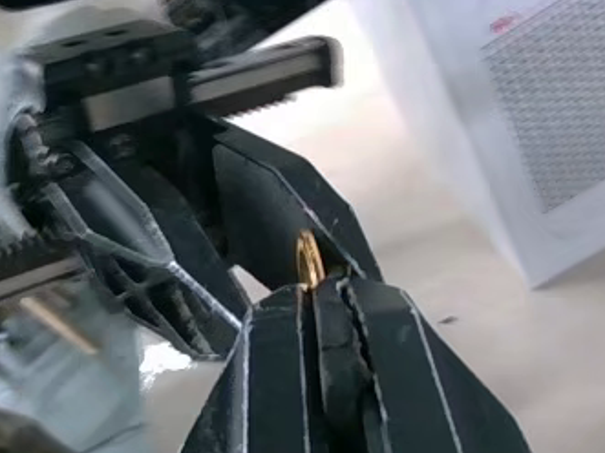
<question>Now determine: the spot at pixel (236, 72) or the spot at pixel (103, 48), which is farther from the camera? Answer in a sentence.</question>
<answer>For the spot at pixel (236, 72) versus the spot at pixel (103, 48), the deeper object is the spot at pixel (236, 72).</answer>
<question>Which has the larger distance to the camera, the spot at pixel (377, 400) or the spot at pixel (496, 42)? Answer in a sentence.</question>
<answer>In this photo, of the spot at pixel (377, 400) and the spot at pixel (496, 42), the more distant one is the spot at pixel (496, 42).</answer>
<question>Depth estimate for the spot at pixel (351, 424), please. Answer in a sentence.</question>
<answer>In this image, the depth of the spot at pixel (351, 424) is roughly 2.8 inches.</answer>
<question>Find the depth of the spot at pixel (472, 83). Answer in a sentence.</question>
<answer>The photo places the spot at pixel (472, 83) at a depth of 9.7 inches.</answer>
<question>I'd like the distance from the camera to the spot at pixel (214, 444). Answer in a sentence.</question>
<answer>From the lens, the spot at pixel (214, 444) is about 2.6 inches away.</answer>
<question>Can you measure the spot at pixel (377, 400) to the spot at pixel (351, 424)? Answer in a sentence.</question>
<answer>The straight-line distance between the spot at pixel (377, 400) and the spot at pixel (351, 424) is 0.2 inches.</answer>
